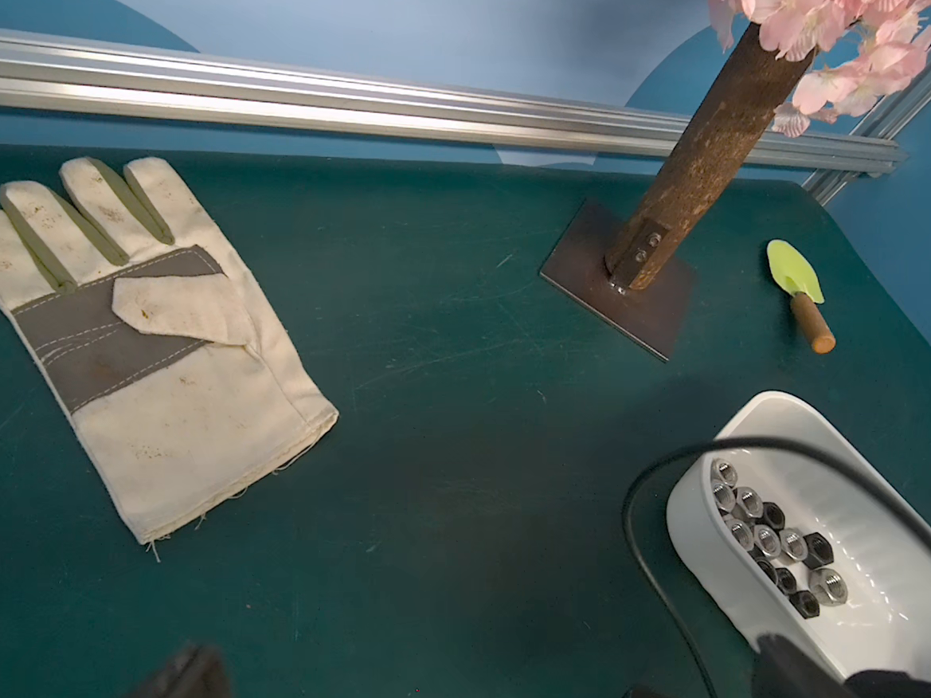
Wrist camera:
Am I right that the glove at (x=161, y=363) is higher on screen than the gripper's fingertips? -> yes
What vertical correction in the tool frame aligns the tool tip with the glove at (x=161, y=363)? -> 7.3 cm down
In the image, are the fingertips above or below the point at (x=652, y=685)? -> above
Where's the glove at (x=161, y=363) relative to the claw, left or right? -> left
